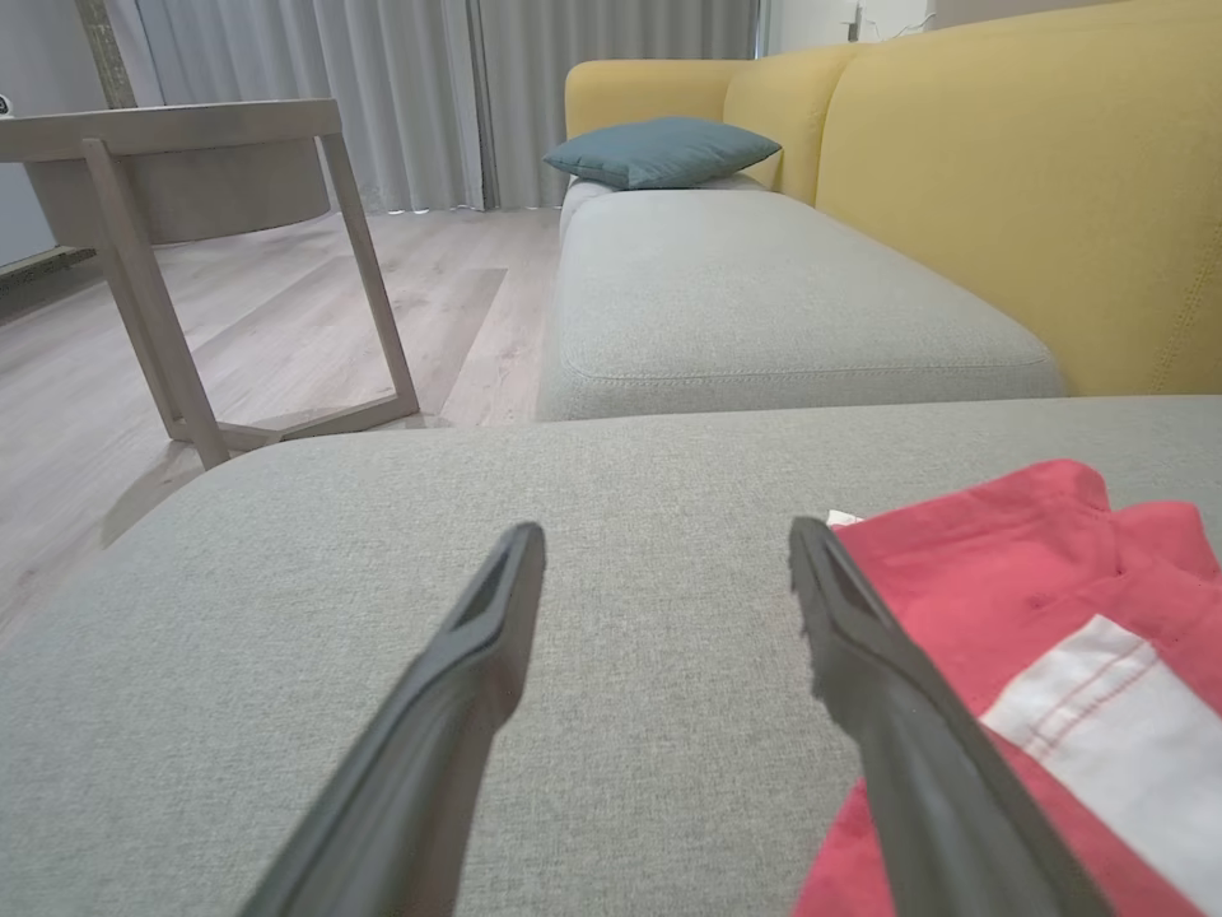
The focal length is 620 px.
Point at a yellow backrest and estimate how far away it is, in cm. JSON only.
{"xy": [1175, 170], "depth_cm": 55.7}
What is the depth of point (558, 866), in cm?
18.3
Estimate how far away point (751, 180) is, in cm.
179.8
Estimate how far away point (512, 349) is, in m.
1.610
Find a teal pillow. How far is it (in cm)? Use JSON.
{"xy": [671, 150], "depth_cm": 156.4}
